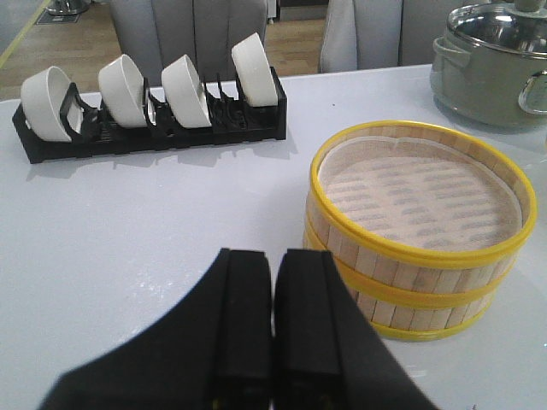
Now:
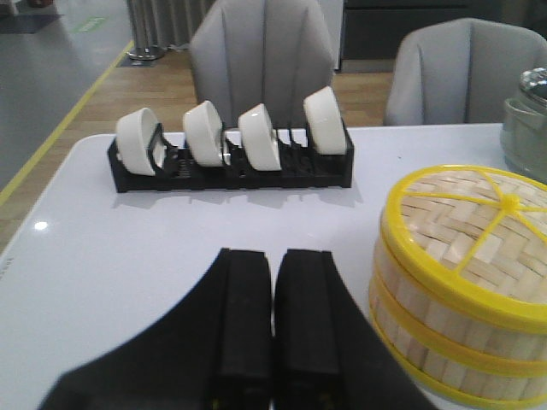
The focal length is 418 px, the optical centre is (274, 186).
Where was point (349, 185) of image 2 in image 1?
[283, 137]
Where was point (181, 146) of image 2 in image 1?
[99, 107]
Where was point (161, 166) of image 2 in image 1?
[78, 130]
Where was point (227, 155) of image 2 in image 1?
[152, 114]
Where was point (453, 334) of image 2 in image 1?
[382, 277]
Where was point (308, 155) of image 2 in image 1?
[241, 109]
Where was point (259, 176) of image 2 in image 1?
[189, 134]
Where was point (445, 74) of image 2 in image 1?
[377, 16]
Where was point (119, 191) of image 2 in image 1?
[33, 162]
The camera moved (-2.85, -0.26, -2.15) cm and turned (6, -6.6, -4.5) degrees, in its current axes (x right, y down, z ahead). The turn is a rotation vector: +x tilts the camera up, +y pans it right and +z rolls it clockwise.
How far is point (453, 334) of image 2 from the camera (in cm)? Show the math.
Match in image 1: (382, 277)
Lens distortion: small
Without the rotation = (382, 277) rotated by (-6, 6.6, 4.5) degrees = (430, 339)
Shift in x = 430 - 453 = -23 px
Pixels from centre = 430 - 274 = 156 px
Depth = (focal length * move right - pixels from centre * move ahead) / shift = (418 * (-2.85) - 156 * (-2.15)) / (-23) = (-1191.3 - (-335.4)) / (-23) = -855.9 / (-23) = 37.2 cm
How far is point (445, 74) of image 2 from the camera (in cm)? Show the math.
Match in image 1: (377, 16)
Lens distortion: small
Without the rotation = (377, 16) rotated by (-6, 6.6, 4.5) degrees = (437, 70)
Shift in x = 437 - 445 = -8 px, too small to triangulate
Depth ~ 104.9 cm
